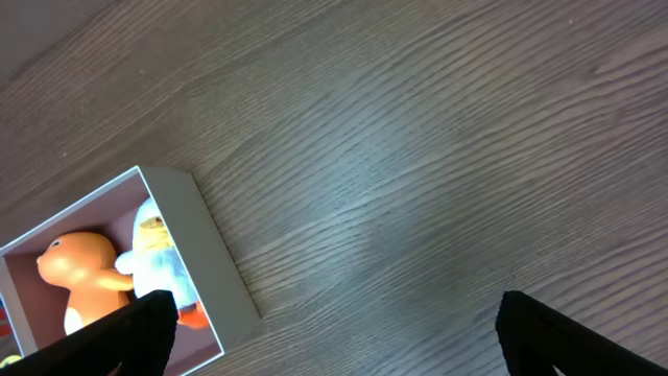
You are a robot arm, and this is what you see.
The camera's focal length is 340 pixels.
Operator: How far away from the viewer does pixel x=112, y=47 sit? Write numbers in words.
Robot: seventeen inches
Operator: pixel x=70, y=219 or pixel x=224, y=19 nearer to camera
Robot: pixel x=70, y=219
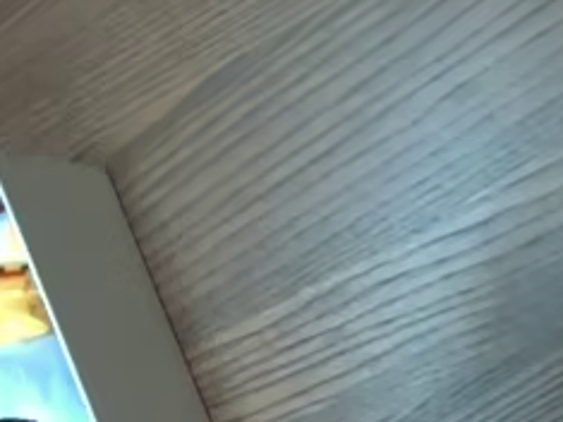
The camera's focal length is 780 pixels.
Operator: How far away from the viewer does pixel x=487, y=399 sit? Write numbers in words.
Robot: fourteen inches
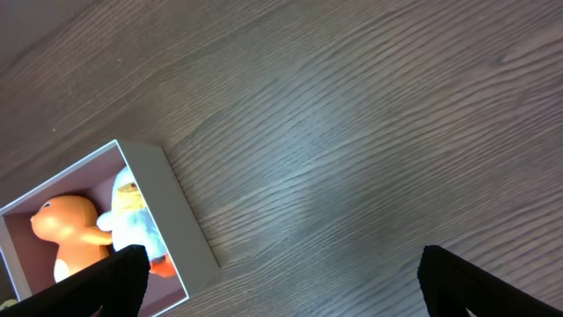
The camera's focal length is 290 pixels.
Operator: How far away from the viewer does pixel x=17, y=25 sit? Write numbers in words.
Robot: eighteen inches
